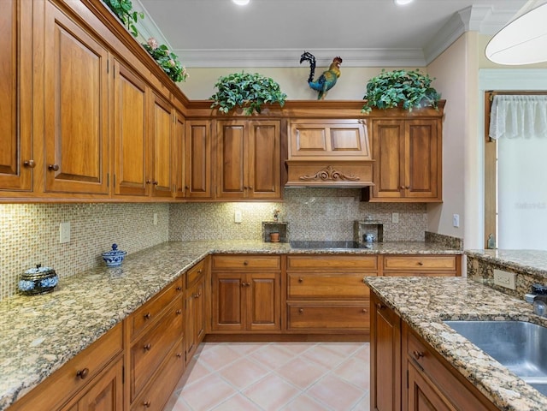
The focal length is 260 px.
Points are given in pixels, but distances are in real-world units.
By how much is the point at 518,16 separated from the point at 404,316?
4.32 feet

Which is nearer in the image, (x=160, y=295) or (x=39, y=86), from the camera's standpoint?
(x=39, y=86)

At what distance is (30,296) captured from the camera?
1281 millimetres

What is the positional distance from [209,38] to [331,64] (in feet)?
4.61

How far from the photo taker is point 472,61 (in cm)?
245

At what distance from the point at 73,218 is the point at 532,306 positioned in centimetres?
250

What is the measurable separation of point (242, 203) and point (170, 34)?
1973mm

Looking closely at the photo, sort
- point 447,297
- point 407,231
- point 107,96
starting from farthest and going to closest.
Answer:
point 407,231, point 107,96, point 447,297

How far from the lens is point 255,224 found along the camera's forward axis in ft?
10.3

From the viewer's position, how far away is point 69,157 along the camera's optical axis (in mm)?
1197

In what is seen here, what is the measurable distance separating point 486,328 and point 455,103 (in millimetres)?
2371

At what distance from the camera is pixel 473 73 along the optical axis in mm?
2443

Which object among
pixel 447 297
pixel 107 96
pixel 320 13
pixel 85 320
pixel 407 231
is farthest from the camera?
pixel 407 231

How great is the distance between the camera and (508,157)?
2666 mm

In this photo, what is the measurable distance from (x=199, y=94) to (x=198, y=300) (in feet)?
7.87

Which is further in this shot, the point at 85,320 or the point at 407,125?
the point at 407,125

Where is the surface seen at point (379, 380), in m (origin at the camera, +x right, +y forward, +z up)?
(0.59, 1.44, -0.97)

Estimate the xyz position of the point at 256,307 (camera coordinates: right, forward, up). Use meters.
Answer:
(-0.17, 2.60, -1.03)

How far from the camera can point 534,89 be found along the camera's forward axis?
2643 mm

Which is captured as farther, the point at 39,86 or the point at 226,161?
the point at 226,161

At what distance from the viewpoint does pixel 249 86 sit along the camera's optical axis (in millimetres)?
2701

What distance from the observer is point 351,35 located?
2.81 meters

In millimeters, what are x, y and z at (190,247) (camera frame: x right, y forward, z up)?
(-861, 2674, -437)
